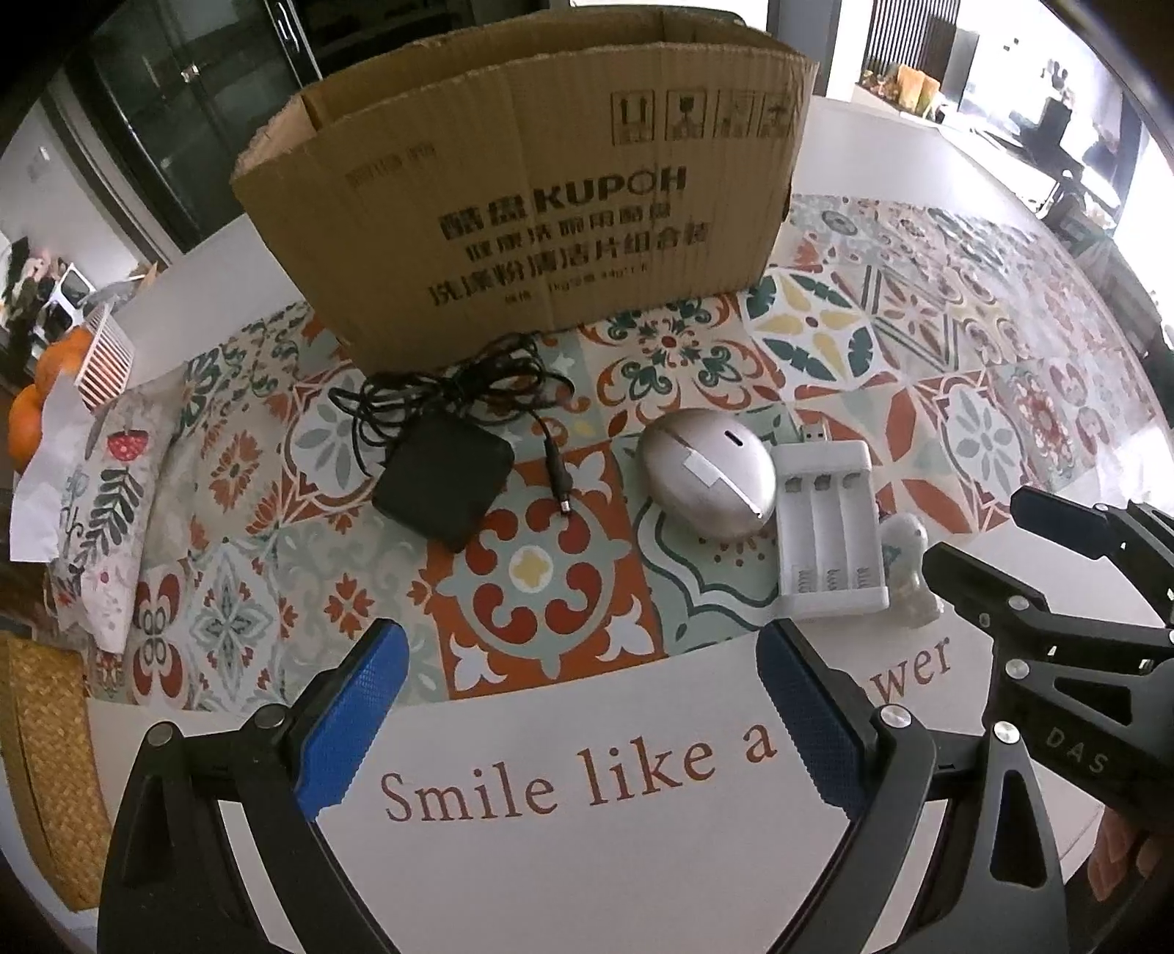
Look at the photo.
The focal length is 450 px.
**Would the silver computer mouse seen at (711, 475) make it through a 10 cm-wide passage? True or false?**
True

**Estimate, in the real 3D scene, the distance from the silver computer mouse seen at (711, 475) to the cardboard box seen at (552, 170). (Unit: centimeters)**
13.2 cm

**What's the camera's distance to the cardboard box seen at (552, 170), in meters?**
0.136 m

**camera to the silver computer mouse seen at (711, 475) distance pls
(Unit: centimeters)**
16.7 cm

